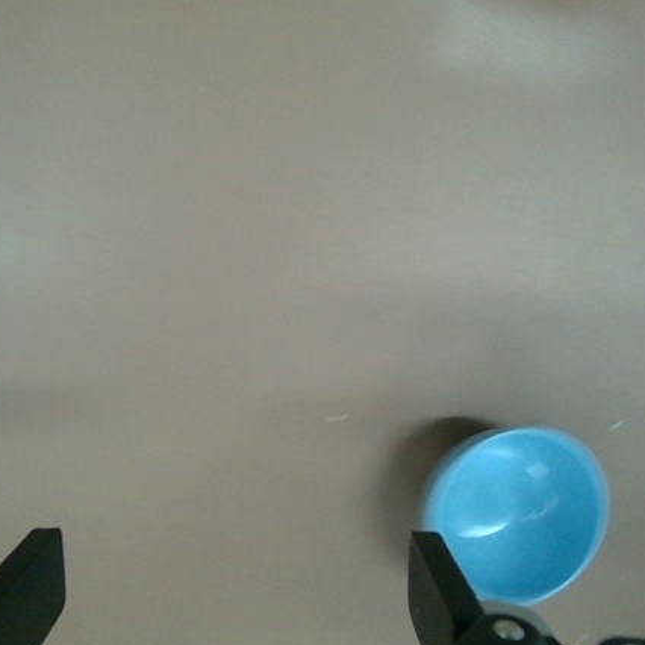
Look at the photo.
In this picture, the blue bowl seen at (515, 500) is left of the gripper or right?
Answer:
right
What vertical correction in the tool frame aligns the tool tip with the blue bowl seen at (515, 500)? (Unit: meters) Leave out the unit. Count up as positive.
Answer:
-0.084
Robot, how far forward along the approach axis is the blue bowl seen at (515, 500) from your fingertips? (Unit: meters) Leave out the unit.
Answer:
0.282
